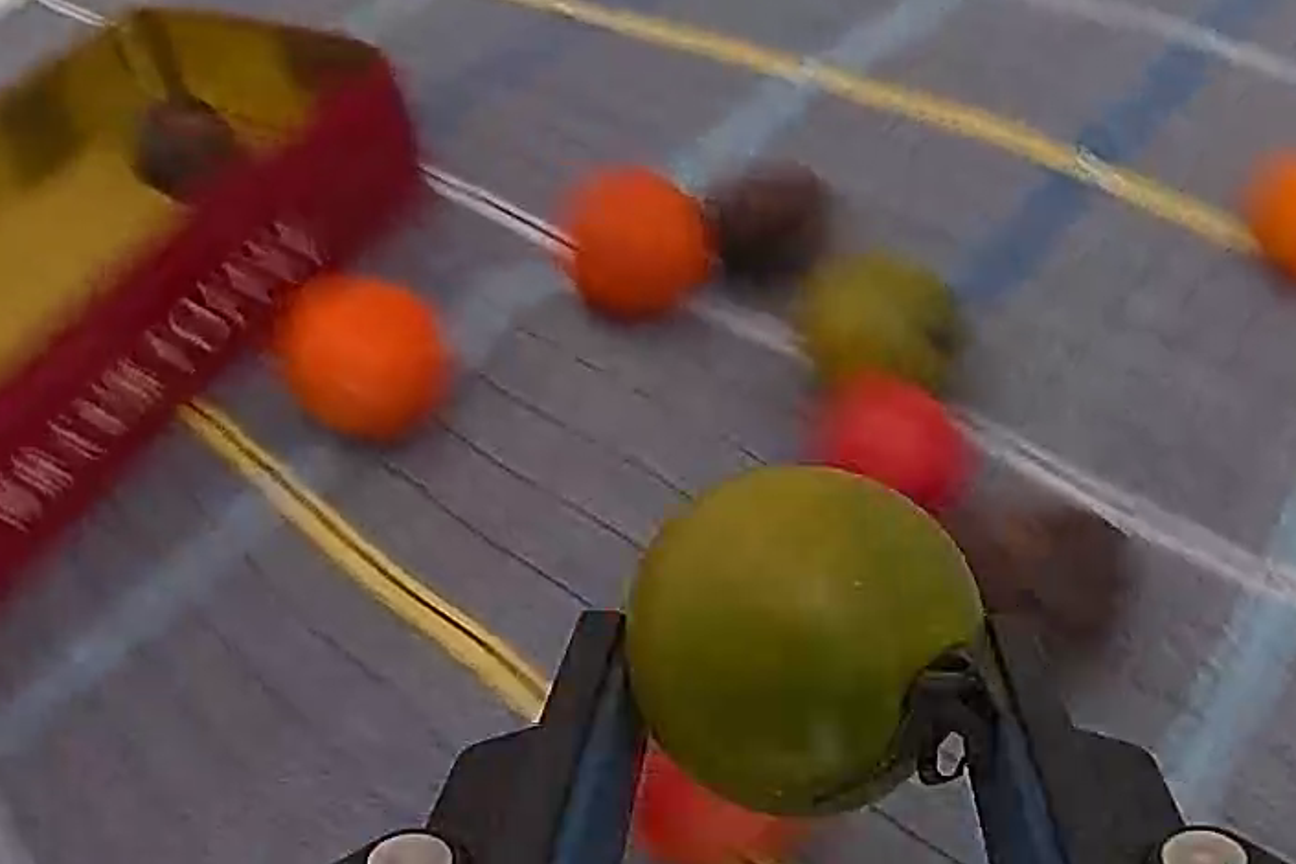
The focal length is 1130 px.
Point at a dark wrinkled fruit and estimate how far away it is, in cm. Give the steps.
Location: (774, 214)
Edges: (714, 239), (829, 207)
Apparent span = sqrt((829 - 714)**2 + (239 - 207)**2) = 119 px
Real span ~ 3.0 cm
Depth = focal length * real span / apparent span = 1130 * 3.0 / 119 = 28.5 cm
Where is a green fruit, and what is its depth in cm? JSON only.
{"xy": [785, 613], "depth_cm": 10.2}
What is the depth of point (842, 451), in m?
0.221
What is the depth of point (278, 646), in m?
0.217
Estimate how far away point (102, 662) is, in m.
0.214
